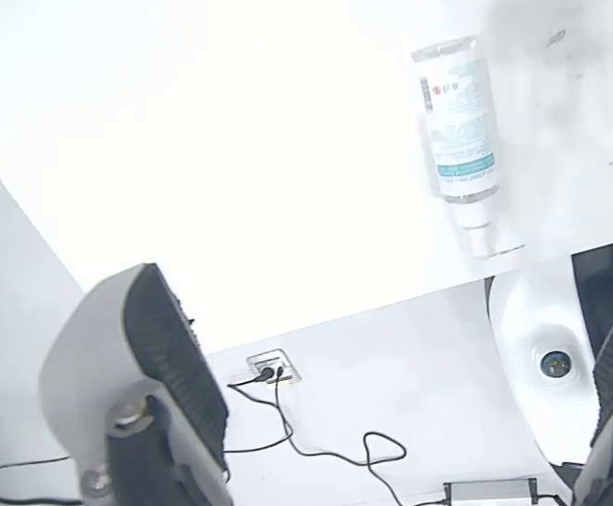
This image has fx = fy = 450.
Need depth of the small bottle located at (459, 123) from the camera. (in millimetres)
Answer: I'd estimate 254 millimetres.
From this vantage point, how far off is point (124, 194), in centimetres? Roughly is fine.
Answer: Its depth is about 39 centimetres.
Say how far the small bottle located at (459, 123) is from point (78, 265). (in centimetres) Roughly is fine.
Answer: About 35 centimetres apart.
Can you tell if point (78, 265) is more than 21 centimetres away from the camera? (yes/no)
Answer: Yes
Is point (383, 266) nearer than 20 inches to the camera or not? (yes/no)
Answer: Yes
